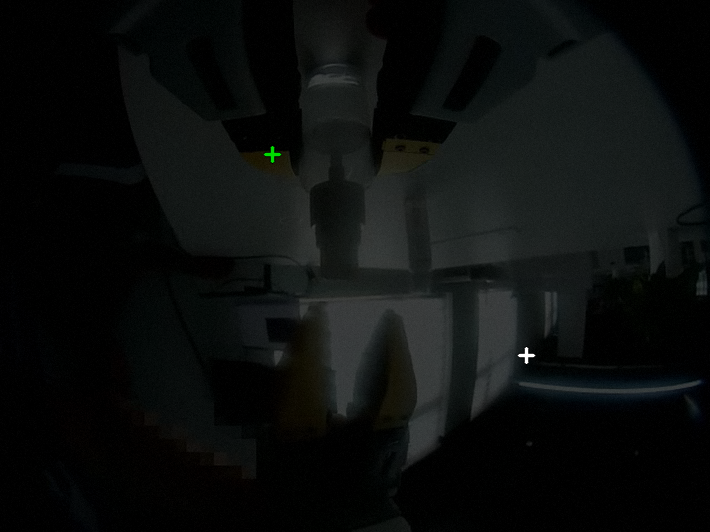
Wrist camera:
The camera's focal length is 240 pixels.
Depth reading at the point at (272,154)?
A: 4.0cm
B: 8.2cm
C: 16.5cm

B

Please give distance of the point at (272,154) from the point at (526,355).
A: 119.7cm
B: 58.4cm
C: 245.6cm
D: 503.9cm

D

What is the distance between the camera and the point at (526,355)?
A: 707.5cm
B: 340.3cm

B

